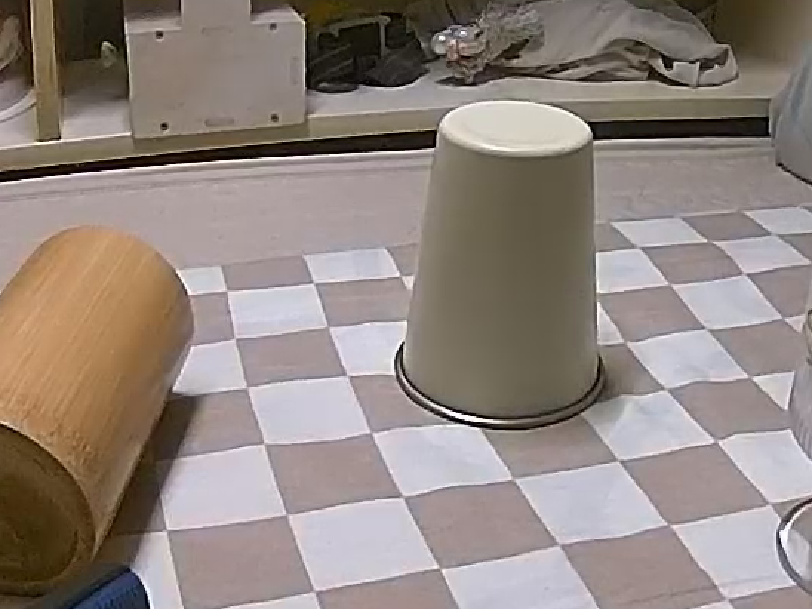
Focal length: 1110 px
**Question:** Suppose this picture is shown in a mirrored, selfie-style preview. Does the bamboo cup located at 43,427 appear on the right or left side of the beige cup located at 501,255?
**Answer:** right

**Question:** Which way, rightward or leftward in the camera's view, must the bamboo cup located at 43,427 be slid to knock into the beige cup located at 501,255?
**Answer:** rightward

